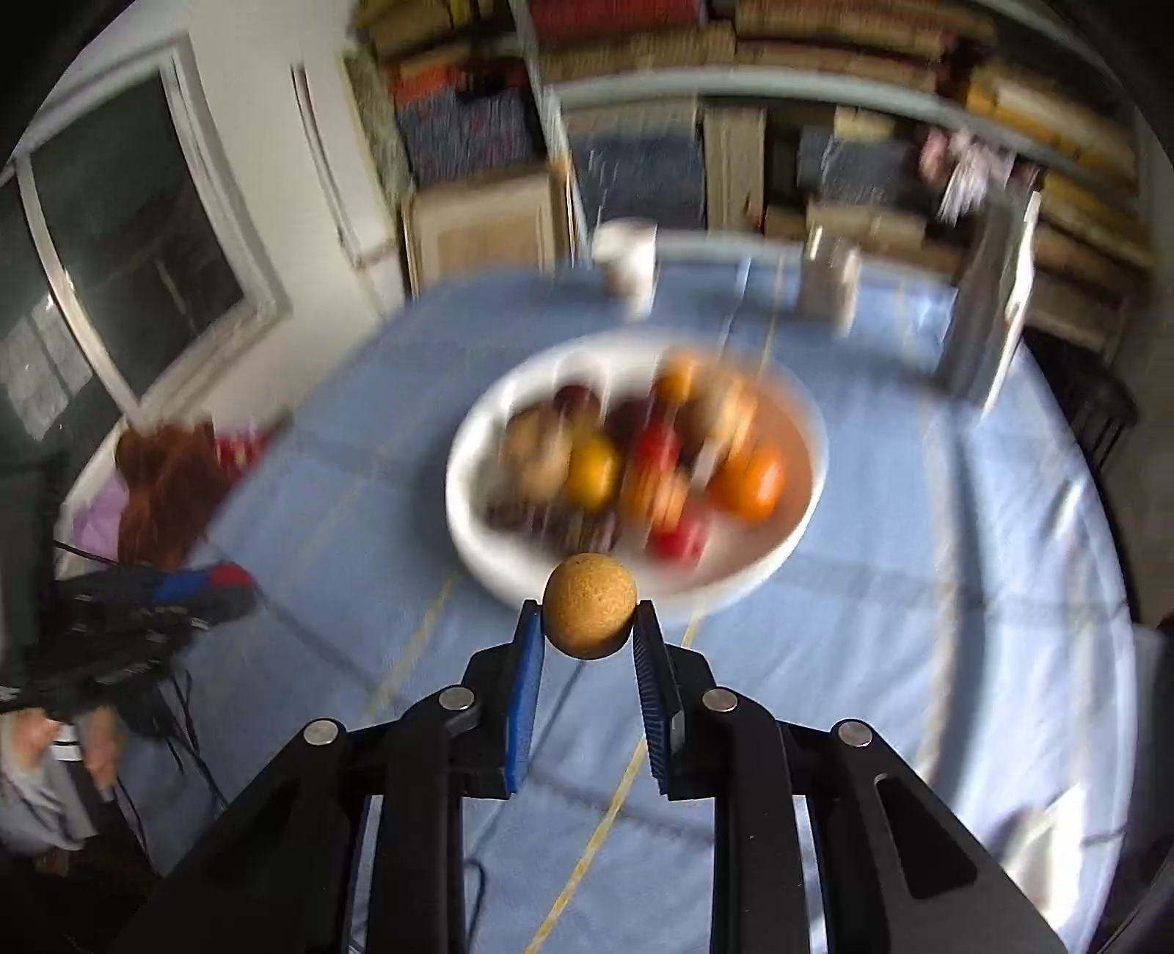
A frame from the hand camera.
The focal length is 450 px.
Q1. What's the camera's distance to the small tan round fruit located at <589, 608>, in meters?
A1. 0.109 m

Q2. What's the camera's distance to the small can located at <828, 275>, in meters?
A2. 0.358 m

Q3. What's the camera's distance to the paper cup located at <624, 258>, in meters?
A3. 0.443 m

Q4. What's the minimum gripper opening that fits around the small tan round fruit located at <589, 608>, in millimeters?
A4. 24 mm

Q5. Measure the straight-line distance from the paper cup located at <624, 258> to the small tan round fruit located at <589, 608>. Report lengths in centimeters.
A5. 44.3 cm

